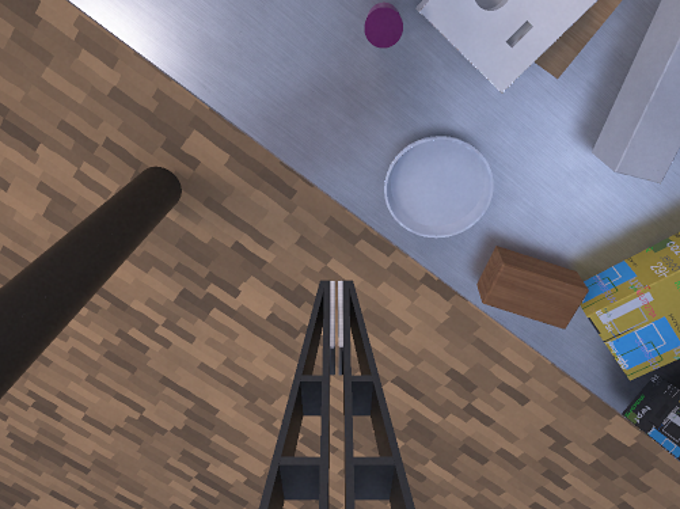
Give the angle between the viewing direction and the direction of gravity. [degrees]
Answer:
28
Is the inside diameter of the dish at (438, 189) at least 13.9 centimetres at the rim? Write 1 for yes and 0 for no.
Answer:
0
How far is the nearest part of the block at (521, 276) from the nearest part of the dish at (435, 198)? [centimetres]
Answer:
2.9
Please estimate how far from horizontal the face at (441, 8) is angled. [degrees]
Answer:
0
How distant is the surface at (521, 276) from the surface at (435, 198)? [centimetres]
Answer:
8.0
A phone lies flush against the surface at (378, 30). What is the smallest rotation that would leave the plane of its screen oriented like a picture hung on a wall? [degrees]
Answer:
90
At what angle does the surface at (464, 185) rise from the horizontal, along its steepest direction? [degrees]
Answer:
0
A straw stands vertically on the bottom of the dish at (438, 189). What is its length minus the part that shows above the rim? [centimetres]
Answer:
1.0
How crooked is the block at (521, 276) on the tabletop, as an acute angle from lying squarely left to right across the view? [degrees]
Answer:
18
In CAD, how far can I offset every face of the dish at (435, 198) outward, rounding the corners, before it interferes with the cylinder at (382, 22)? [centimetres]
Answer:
6.9
